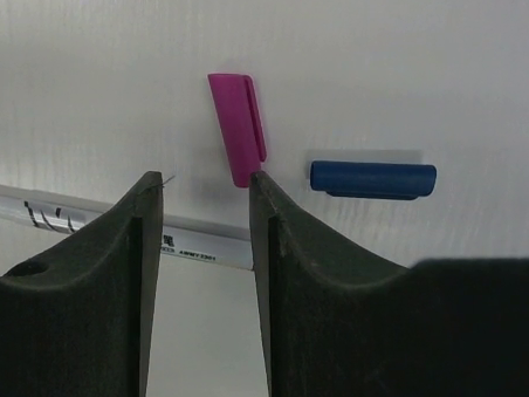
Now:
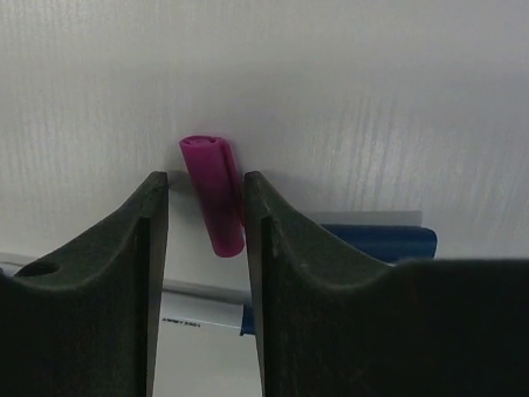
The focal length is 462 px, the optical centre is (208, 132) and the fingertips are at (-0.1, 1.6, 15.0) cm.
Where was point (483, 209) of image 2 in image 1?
[480, 147]
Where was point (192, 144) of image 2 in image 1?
[218, 74]
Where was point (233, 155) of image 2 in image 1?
[253, 91]
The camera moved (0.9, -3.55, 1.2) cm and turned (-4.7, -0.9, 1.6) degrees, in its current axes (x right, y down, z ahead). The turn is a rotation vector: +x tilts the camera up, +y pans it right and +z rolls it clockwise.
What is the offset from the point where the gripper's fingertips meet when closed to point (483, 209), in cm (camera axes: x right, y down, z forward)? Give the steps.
Match in image 1: (480, 147)
Lens distortion: small
With the camera's turn undone = (480, 147) rotated by (4.7, 0.9, -1.6) degrees = (490, 101)
Disparity in y = 101 - 209 = -108 px
Pixels from centre = 101 - 132 = -31 px
Depth = (focal length * move down - pixels from centre * move ahead) / disparity = (462 * (-3.55) - (-31) * 1.2) / (-108) = (-1640.1 - (-37.2)) / (-108) = -1602.9 / (-108) = 14.8 cm
Right of the camera = (x - centre x) * depth / focal length = (483 - 208) * 14.8 / 462 = 8.8 cm
Down from the camera = (y - centre y) * depth / focal length = (209 - 132) * 14.8 / 462 = 2.5 cm
From the fingertips = (right, down, depth) - fingertips = (8.8, 2.5, 14.8) - (-0.1, 1.6, 15.0) = (8.9, 0.9, -0.2) cm
Between the fingers? no
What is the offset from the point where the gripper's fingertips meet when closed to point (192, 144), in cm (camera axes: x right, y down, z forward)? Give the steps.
Match in image 1: (218, 74)
Lens distortion: small
With the camera's turn undone = (218, 74) rotated by (4.7, 0.9, -1.6) degrees = (223, 35)
Disparity in y = 35 - 144 = -109 px
Pixels from centre = 35 - 132 = -97 px
Depth = (focal length * move down - pixels from centre * move ahead) / disparity = (462 * (-3.55) - (-97) * 1.2) / (-109) = (-1640.1 - (-116.4)) / (-109) = -1523.7 / (-109) = 14.0 cm
Right of the camera = (x - centre x) * depth / focal length = (192 - 208) * 14.0 / 462 = -0.5 cm
Down from the camera = (y - centre y) * depth / focal length = (144 - 132) * 14.0 / 462 = 0.4 cm
From the fingertips = (right, down, depth) - fingertips = (-0.5, 0.4, 14.0) - (-0.1, 1.6, 15.0) = (-0.4, -1.2, -1.0) cm
Between the fingers? maybe
